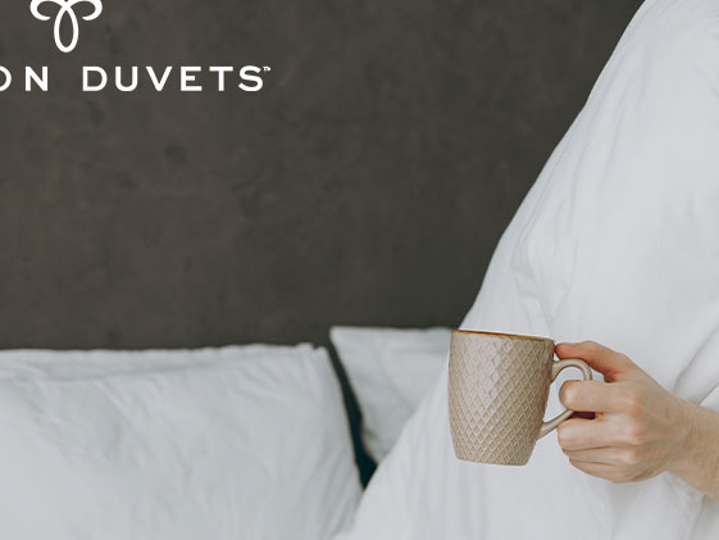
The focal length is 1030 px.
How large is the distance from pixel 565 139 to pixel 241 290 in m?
0.97

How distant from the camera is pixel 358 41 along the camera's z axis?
204 cm

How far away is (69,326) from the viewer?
185 cm

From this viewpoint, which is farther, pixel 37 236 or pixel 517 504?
pixel 37 236

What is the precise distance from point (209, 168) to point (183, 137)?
71 mm

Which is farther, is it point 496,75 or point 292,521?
point 496,75

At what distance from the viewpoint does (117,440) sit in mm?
1633

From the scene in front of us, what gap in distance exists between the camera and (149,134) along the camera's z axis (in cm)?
189

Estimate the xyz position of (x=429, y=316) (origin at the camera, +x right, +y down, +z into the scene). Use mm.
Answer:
(148, 97, 2150)

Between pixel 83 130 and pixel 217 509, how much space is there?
699 mm

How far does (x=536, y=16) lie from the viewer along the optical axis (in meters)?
2.19

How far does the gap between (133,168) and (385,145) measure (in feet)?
1.63

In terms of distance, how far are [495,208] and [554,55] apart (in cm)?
36

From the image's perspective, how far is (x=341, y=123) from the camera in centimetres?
204

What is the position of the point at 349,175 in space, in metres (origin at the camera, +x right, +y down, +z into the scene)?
(-0.02, -0.19, 2.05)

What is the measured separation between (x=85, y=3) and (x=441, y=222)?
0.80 m

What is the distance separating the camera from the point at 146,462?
1.62 m

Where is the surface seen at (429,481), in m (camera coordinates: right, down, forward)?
(0.08, 0.25, 1.21)

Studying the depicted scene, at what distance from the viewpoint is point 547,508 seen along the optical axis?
110 centimetres

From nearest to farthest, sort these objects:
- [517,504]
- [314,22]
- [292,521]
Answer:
[517,504] < [292,521] < [314,22]

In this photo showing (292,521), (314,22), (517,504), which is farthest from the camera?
(314,22)

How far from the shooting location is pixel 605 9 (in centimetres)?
223
